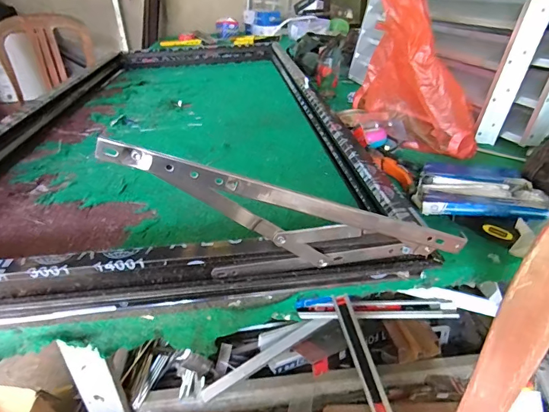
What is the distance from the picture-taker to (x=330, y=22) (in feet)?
6.584

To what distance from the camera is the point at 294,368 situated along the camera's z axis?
0.981 metres

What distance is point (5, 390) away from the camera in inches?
33.66

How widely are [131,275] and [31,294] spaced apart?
3.84 inches

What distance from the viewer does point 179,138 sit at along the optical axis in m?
0.834

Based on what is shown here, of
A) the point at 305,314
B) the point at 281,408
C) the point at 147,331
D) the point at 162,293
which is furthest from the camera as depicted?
the point at 305,314

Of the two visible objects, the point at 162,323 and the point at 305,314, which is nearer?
the point at 162,323

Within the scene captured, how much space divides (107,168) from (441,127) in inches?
24.00

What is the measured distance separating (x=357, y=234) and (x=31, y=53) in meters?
2.234

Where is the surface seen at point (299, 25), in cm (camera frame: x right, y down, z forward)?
(13.3, -95.1, 202.9)

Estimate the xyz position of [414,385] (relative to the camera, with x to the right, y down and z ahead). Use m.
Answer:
(0.351, 0.449, 0.964)

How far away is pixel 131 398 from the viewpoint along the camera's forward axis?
2.960 feet

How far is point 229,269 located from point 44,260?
0.174 metres

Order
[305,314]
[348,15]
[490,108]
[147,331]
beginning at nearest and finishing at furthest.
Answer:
[147,331], [490,108], [305,314], [348,15]

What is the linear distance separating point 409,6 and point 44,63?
80.05 inches

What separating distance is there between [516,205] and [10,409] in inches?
41.91

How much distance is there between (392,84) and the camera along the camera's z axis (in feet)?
2.591

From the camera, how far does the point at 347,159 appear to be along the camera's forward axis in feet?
1.851

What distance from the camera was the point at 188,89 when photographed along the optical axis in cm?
119.7

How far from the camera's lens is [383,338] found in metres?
1.074

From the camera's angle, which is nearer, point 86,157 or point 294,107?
point 86,157

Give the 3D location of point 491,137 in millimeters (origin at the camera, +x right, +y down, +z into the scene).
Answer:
(422, -133, 750)

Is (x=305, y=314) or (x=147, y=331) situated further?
(x=305, y=314)
